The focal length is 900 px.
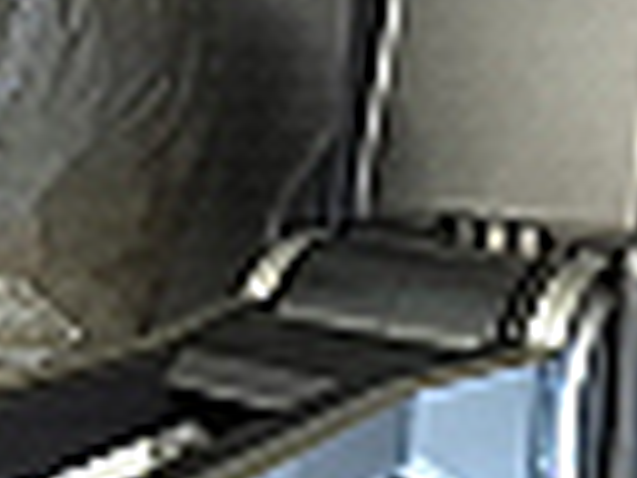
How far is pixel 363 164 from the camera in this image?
0.534m

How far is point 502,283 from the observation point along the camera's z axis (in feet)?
1.240

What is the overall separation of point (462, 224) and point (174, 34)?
18.3 cm

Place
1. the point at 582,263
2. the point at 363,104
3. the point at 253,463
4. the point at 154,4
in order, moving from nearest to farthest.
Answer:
the point at 253,463, the point at 582,263, the point at 154,4, the point at 363,104

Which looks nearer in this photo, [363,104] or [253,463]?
[253,463]

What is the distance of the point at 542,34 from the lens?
1.593 feet

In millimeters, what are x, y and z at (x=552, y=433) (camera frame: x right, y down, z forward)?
(95, 79, 355)

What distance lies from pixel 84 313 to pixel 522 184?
0.231 metres

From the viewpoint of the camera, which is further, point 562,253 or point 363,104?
point 363,104

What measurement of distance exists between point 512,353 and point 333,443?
0.129 m

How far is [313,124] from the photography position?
1.736ft

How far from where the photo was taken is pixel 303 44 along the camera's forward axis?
535 mm

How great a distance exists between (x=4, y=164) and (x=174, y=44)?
97 mm

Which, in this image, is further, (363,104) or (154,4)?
(363,104)

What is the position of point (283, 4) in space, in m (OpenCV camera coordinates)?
(-0.019, -0.139, 0.542)

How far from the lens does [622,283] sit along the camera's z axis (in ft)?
1.238

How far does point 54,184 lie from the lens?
40.5cm

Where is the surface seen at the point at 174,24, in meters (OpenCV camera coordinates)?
(-0.065, -0.100, 0.437)

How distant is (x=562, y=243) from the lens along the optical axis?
0.466m

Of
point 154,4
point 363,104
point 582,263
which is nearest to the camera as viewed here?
point 582,263

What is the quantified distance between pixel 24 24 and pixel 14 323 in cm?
12.8

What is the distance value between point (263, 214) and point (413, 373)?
242 millimetres

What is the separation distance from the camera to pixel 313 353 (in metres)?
0.367
